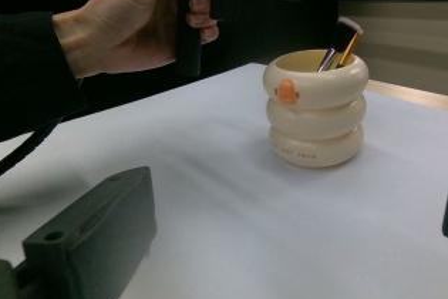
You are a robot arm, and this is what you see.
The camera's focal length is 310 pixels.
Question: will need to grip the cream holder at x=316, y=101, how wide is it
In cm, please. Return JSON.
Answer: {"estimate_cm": 9.6}

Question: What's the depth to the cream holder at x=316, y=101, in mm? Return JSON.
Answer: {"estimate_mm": 272}

